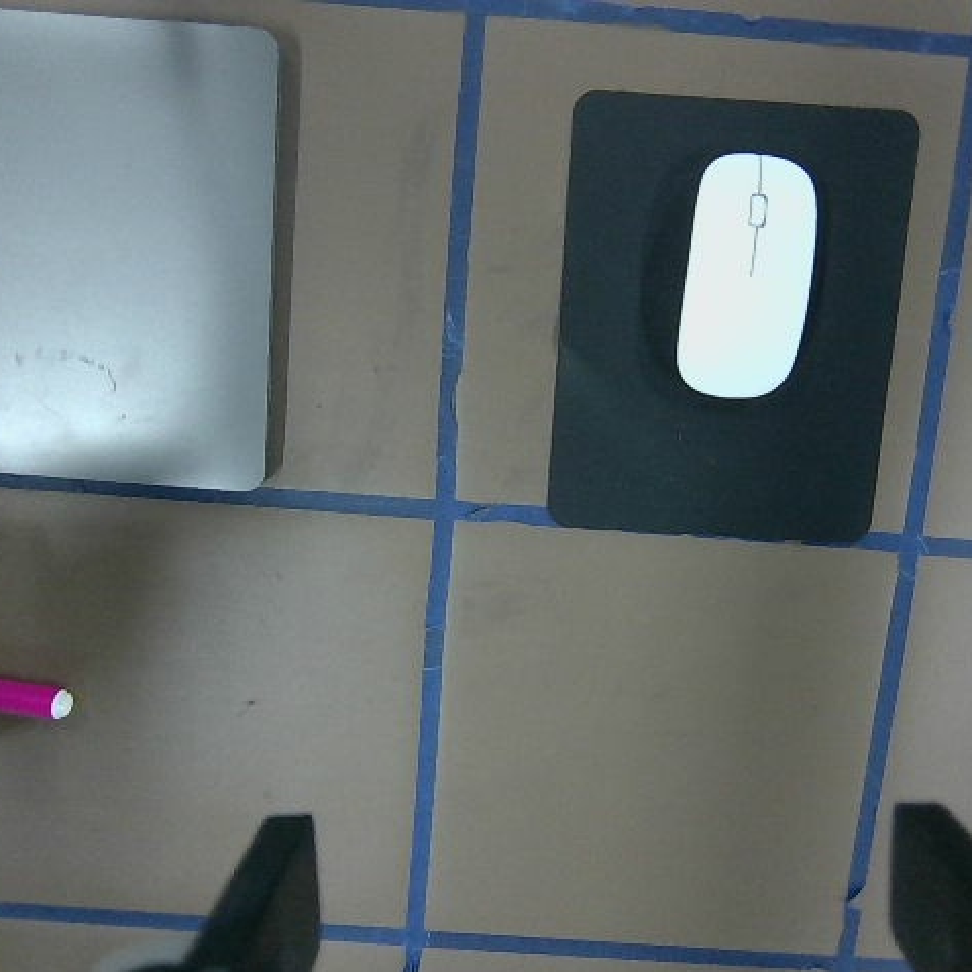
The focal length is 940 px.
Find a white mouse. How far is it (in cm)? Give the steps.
Position in the image: (757, 202)
Edge pixels: (731, 399), (765, 156)
Size in pixels = √((765 − 731)² + (399 − 156)²) = 245 px
Physical size ≈ 11.2 cm
Distance = focal length × physical size / size in pixels = 940 × 11.2 / 245 = 43.0 cm
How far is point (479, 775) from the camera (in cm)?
50.1
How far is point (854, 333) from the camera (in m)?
0.464
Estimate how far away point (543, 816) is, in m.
0.506
